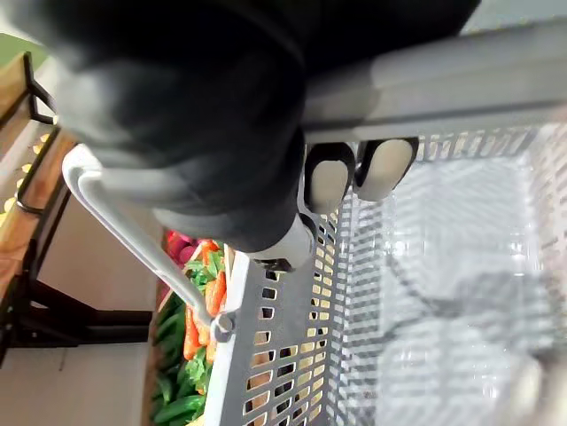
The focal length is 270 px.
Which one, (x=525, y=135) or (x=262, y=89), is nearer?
(x=262, y=89)

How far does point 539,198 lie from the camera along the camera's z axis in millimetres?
253

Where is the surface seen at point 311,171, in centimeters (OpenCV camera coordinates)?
(1.2, -1.8, 9.3)

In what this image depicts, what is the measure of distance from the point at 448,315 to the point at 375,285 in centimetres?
7.4

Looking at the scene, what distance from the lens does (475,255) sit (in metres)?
0.281

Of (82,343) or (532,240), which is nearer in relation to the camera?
(532,240)

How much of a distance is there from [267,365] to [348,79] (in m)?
0.183

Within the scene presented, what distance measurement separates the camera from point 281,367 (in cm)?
21.0

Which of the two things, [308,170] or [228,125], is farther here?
[308,170]

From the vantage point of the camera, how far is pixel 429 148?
308 mm

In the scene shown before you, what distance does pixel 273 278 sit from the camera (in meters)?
0.199

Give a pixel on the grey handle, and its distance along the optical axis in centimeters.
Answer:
[424, 83], 6.2 centimeters

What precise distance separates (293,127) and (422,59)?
0.107 feet

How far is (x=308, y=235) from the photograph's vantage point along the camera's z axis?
0.113 meters

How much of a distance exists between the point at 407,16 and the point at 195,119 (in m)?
0.048

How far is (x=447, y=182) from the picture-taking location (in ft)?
1.013

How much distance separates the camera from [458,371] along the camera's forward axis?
0.255 m

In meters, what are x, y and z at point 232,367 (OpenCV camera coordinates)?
(-0.025, 0.083, 0.155)
